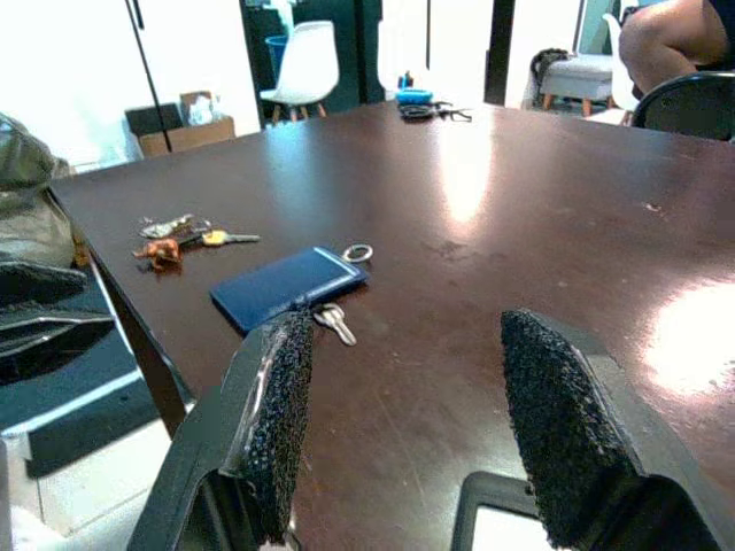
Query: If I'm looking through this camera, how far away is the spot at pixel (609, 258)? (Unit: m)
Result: Close to 0.380 meters.
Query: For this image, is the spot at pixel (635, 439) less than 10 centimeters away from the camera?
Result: yes
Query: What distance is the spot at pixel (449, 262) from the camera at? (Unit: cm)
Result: 39.1 centimeters or so.
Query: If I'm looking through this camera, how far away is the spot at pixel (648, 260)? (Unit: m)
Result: Looks like 0.373 meters.
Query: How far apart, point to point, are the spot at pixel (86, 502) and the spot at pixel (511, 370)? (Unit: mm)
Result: Roughly 1180 millimeters.
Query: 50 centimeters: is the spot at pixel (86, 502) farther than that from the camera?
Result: yes
